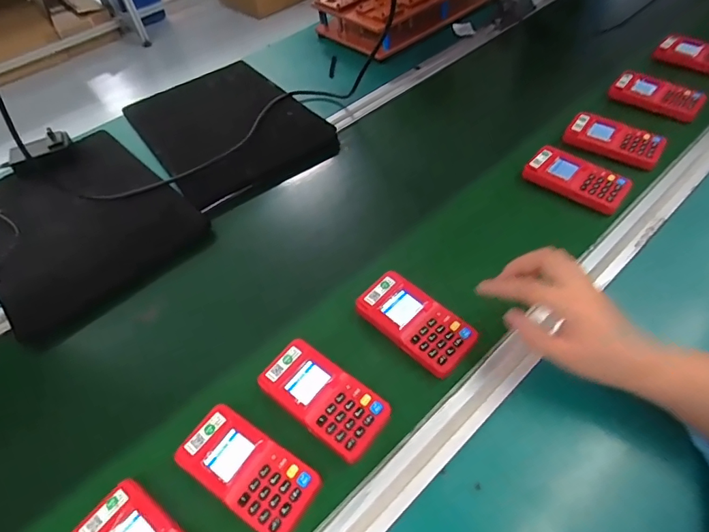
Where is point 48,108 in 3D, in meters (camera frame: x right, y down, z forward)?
(-1.521, -0.785, 2.271)

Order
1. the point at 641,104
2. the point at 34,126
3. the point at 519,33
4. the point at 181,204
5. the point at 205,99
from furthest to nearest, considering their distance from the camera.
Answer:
the point at 34,126 → the point at 519,33 → the point at 205,99 → the point at 641,104 → the point at 181,204

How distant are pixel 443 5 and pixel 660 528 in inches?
35.03

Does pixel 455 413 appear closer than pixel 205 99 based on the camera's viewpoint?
Yes

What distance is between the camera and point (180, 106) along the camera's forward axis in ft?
2.70

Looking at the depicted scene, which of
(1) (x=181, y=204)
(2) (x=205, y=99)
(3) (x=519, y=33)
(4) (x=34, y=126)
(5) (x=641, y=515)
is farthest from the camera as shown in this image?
(4) (x=34, y=126)

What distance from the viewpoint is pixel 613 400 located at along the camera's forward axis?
0.38 metres

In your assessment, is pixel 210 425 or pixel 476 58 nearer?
pixel 210 425

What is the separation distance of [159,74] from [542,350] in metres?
2.64

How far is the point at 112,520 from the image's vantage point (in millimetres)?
372

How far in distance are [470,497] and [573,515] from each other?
82 mm

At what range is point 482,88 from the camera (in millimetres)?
1072

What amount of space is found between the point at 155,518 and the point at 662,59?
1.03 m

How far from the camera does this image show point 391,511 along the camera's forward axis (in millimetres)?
383

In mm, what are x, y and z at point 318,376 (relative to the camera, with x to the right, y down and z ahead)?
(-35, 108, 444)

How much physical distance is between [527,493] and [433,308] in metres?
0.18

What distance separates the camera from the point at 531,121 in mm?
1067

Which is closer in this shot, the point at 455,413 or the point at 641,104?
the point at 455,413

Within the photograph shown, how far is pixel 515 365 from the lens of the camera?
1.344ft

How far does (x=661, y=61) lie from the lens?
82.4 centimetres

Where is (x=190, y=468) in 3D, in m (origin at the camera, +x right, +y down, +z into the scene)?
(-0.142, 0.175, 0.396)

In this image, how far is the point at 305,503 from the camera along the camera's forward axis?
376mm

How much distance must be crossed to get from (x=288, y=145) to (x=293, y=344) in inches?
14.00
